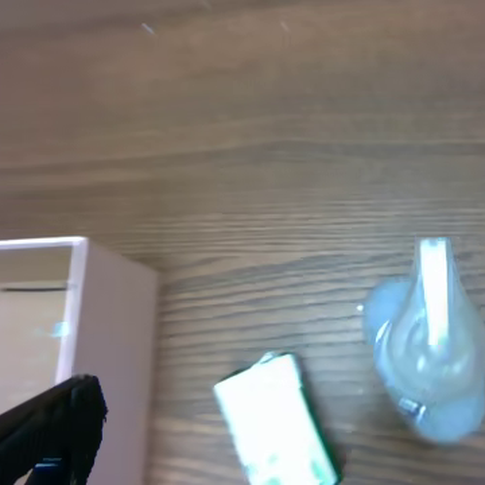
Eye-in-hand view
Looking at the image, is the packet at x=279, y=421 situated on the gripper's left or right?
Pretty sure it's left.
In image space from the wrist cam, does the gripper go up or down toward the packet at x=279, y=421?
Down, as the camera sees it.
